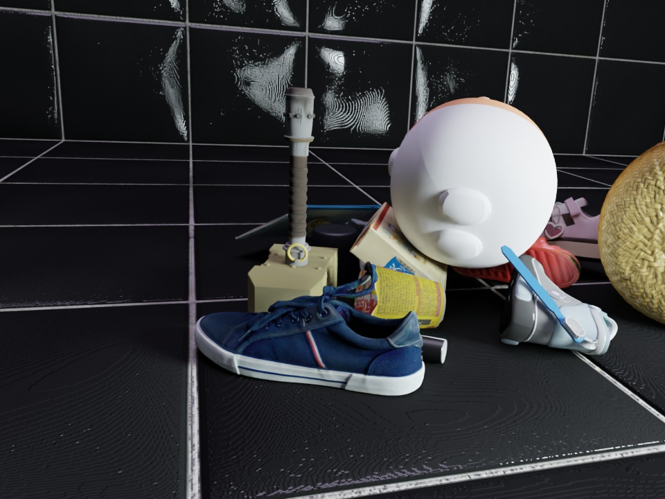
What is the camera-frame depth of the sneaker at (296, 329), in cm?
76.6
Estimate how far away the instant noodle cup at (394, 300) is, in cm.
90.6
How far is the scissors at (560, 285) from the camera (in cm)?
116.0
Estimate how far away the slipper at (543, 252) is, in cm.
111.7
